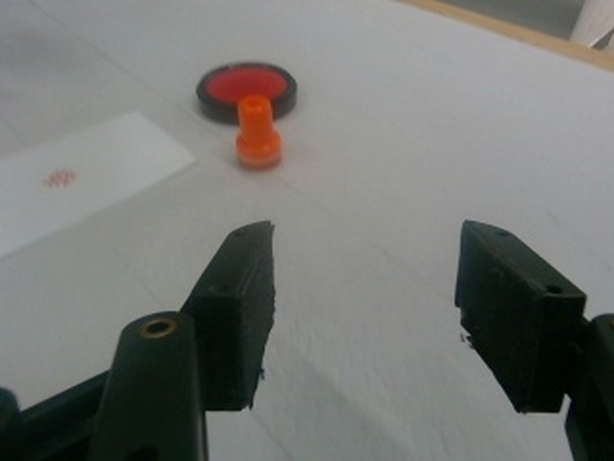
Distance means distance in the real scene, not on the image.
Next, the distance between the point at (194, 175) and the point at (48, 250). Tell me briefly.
Somewhere around 8.1cm.

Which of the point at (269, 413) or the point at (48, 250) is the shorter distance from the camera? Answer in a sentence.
Pretty sure it's the point at (269, 413).

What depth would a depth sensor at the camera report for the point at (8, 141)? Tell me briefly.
Looks like 26.9cm.

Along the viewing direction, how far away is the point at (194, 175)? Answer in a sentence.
The camera is 24.2cm from the point at (194, 175).

